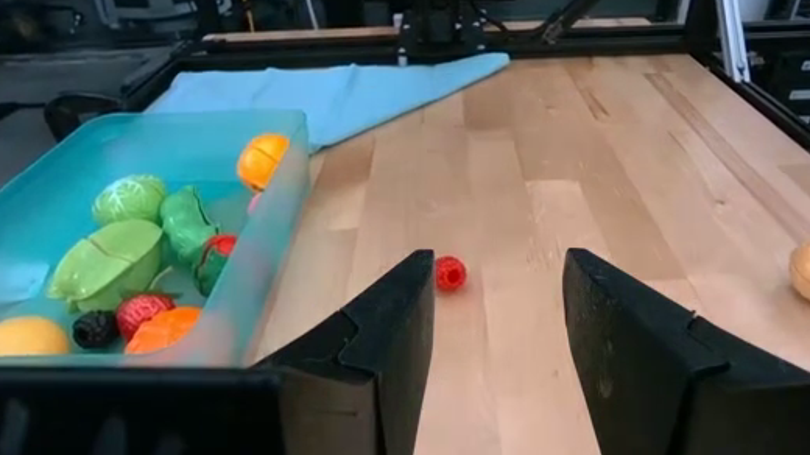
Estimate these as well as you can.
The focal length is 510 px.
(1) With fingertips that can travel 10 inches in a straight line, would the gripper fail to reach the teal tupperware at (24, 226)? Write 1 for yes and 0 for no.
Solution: 1
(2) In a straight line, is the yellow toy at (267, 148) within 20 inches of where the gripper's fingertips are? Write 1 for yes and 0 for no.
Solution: 1
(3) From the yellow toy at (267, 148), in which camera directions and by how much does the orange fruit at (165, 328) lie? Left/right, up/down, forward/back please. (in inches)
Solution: Left by 0.1 inches / down by 4.1 inches / back by 5.5 inches
